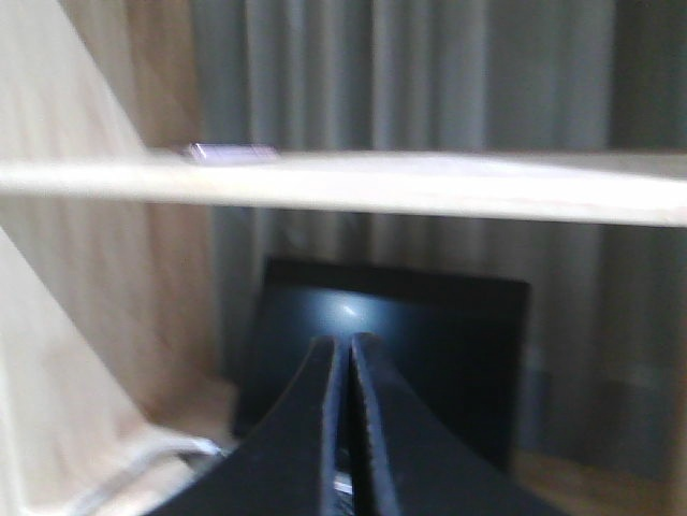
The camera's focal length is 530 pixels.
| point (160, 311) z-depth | 26.0 inches |
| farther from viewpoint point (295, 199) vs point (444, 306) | point (444, 306) |
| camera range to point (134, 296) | 24.3 inches |
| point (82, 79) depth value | 21.1 inches |
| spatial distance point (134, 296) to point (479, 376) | 15.4 inches |
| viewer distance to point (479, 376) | 20.4 inches |
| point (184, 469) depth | 22.4 inches |
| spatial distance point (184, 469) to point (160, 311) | 7.4 inches |
